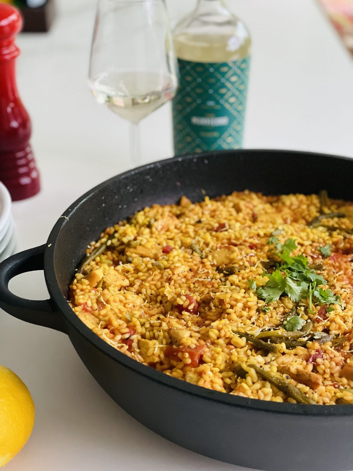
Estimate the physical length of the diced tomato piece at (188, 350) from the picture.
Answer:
2.6 centimeters
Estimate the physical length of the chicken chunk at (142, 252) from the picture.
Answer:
2.6 centimeters
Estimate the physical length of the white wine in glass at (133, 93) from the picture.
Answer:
7.6 centimeters
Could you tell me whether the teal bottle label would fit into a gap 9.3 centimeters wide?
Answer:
yep
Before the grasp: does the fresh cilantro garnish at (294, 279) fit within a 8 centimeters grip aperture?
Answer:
yep
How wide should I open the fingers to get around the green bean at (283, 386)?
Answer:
0.7 centimeters
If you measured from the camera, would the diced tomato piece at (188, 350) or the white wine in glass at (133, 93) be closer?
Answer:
the diced tomato piece
